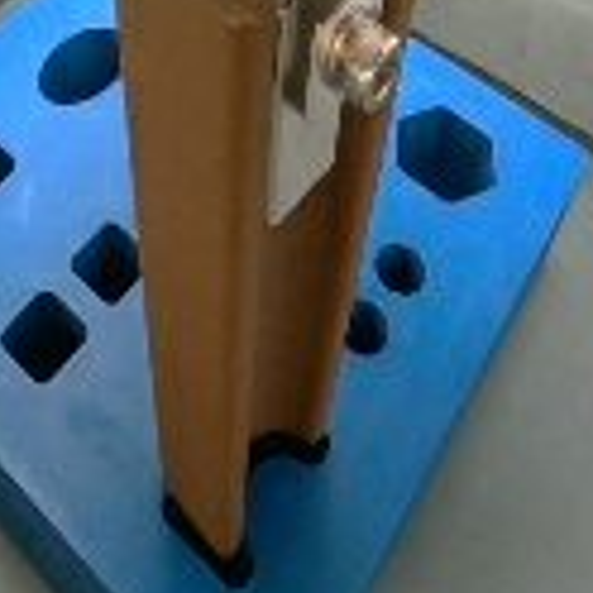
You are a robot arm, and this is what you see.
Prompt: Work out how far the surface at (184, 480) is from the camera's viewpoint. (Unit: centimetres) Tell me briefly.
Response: The camera sees the surface at (184, 480) at a depth of 19.6 centimetres.

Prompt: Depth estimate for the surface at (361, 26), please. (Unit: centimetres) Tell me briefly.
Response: The surface at (361, 26) has a depth from the camera of 11.2 centimetres.

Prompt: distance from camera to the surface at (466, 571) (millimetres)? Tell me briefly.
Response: Measured from the camera, the surface at (466, 571) is 282 millimetres away.

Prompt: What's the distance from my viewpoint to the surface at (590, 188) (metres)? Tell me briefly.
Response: The estimated depth of the surface at (590, 188) from the camera is 0.390 metres.

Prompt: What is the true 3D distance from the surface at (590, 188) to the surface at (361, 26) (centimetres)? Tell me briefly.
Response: The surface at (590, 188) and the surface at (361, 26) are 31.0 centimetres apart.

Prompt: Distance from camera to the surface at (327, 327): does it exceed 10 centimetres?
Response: yes

